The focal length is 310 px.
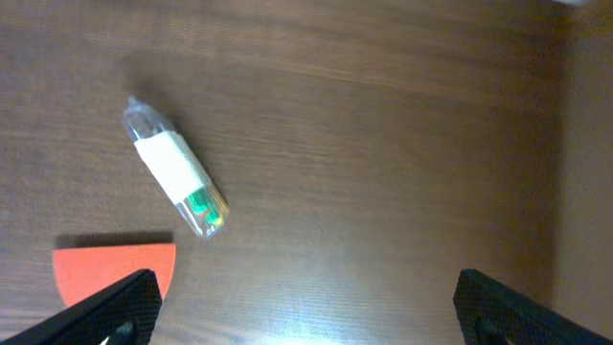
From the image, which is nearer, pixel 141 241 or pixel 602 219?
pixel 141 241

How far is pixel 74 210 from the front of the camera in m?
0.279

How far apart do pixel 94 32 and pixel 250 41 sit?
144mm

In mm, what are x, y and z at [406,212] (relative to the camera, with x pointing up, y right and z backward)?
(-46, 115, -348)

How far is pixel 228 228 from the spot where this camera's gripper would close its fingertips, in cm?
22.6

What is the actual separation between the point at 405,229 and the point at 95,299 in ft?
1.055

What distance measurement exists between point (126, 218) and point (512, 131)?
44.5 cm

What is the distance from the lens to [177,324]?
0.964 feet

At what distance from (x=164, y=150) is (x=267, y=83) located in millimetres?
135

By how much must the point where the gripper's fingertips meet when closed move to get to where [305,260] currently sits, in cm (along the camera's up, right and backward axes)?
(-5.7, 0.2, -22.7)

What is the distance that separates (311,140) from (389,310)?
0.672 feet

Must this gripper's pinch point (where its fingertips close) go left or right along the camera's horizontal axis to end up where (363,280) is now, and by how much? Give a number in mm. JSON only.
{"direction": "right", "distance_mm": 65}

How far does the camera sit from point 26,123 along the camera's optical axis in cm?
27.4

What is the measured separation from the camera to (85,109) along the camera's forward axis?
28.4cm

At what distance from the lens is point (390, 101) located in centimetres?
34.9

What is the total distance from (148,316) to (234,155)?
23.0 centimetres

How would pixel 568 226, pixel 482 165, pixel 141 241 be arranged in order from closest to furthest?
pixel 141 241, pixel 482 165, pixel 568 226

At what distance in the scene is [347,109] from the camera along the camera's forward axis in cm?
33.8

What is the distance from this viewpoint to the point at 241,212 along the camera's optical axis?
310 mm

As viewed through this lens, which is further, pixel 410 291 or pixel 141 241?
pixel 410 291

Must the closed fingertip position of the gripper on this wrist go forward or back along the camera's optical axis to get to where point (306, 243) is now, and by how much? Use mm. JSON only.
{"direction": "forward", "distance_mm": 228}

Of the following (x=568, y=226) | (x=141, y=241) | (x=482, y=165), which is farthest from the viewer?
(x=568, y=226)

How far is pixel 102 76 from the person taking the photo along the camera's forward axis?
28.8cm

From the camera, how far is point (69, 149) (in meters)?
0.280

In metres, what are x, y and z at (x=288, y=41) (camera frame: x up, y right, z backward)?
(0.137, -0.016, -0.327)

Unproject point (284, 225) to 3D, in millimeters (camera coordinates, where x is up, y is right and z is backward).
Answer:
(-55, -19, -319)

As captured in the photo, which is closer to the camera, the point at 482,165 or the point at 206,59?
the point at 206,59
